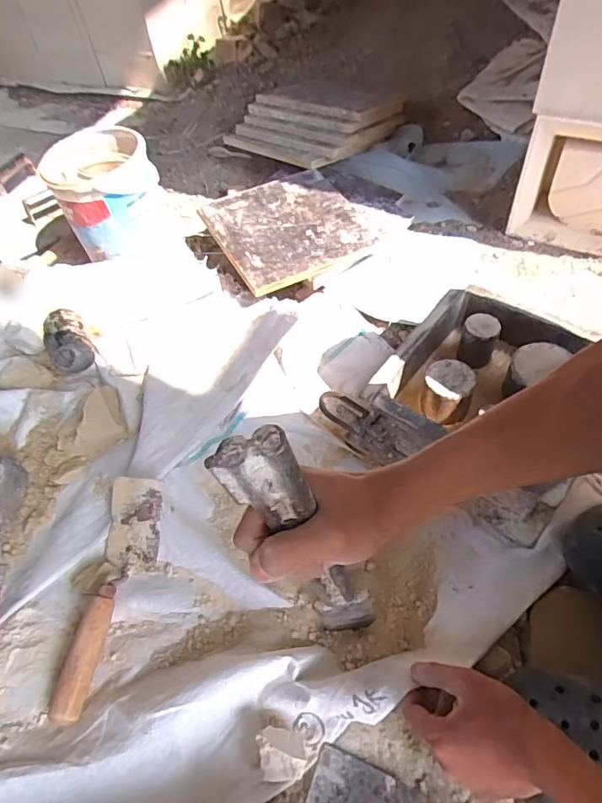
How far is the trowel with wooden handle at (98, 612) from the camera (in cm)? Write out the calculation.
Edge pixels: (148, 480), (76, 721)
Physical size ≈ 29.0 cm
Size in pixels = √((148 − 76)² + (721 − 480)²) = 252 px
Focal length ≈ 500 px
Depth = focal length × physical size ÷ size in pixels = 500 × 29.0 ÷ 252 = 57.5 cm
